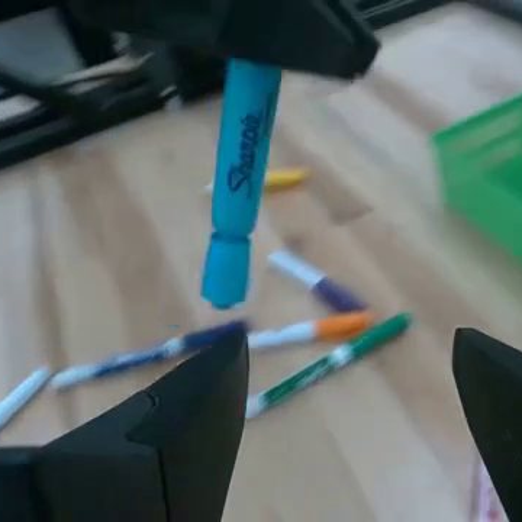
Is the light blue marker located at (235, 183) within a radius of 20 centimeters around the gripper fingertips? Yes or no?
Answer: yes
